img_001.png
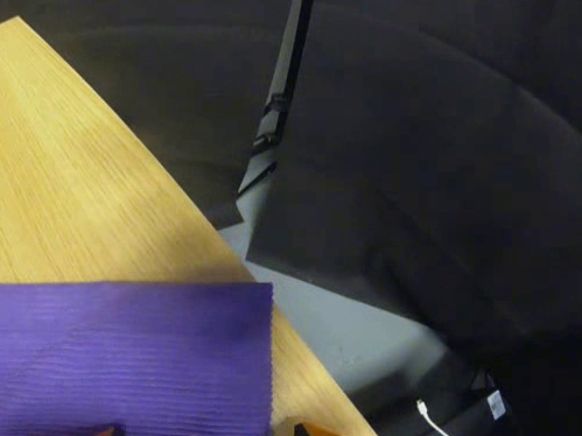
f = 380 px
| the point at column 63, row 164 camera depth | 17.0 centimetres |
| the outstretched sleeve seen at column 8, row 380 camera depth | 10.5 centimetres |
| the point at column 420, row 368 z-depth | 87.2 centimetres |
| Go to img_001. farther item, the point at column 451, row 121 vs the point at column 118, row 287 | the point at column 451, row 121 |
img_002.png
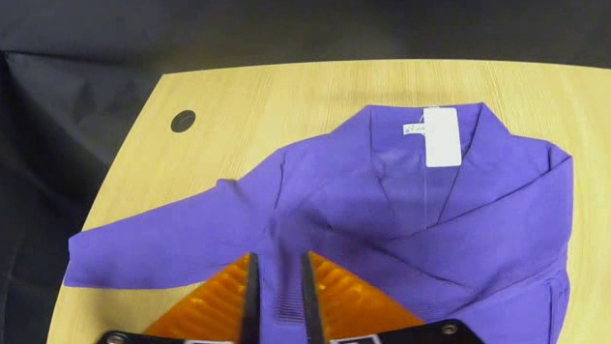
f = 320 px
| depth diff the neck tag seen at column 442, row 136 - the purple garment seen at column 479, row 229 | 7.8 centimetres |
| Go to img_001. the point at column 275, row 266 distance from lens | 110.0 centimetres |
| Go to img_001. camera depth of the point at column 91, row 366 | 11.8 centimetres |
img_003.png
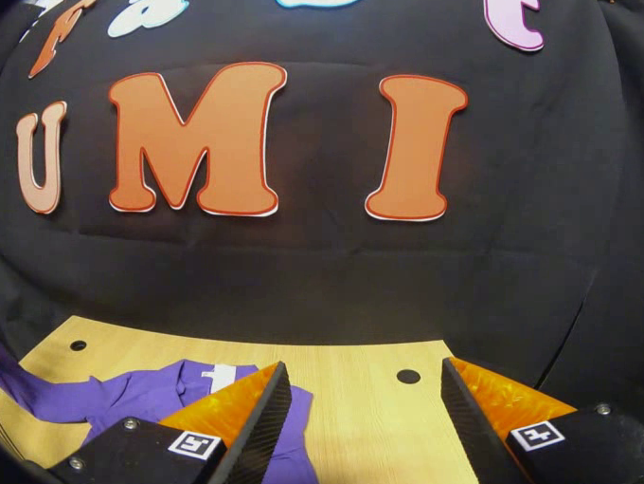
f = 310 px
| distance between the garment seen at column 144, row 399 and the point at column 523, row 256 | 85.0 centimetres |
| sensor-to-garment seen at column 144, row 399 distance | 42.6 centimetres |
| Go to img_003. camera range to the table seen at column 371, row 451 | 37.5 centimetres |
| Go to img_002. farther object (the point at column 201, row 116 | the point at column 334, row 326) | the point at column 201, row 116 |
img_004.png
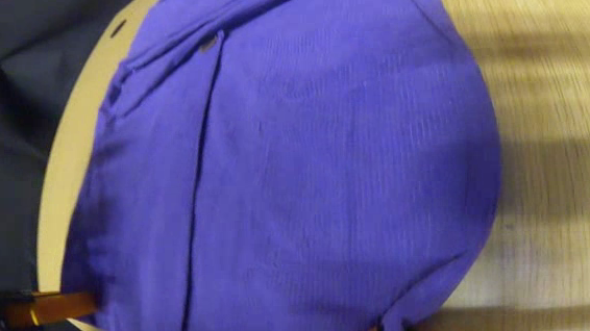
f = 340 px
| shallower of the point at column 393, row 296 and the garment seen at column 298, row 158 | the point at column 393, row 296 |
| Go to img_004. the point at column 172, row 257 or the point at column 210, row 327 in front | the point at column 210, row 327 |
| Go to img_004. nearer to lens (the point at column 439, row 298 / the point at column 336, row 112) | the point at column 439, row 298 |
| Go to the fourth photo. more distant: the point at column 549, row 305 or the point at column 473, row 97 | the point at column 473, row 97 |
